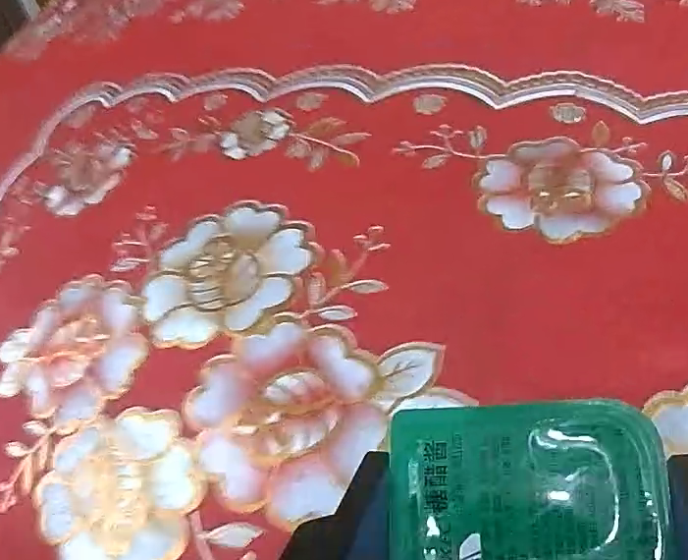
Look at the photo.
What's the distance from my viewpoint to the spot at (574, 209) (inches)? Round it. roughly 6 in
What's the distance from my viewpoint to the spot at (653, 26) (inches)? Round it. roughly 8 in
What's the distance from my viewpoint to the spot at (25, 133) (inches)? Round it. roughly 12 in
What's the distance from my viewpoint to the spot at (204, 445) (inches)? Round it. roughly 6 in
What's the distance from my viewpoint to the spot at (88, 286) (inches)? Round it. roughly 8 in
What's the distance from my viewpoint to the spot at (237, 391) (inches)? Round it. roughly 6 in
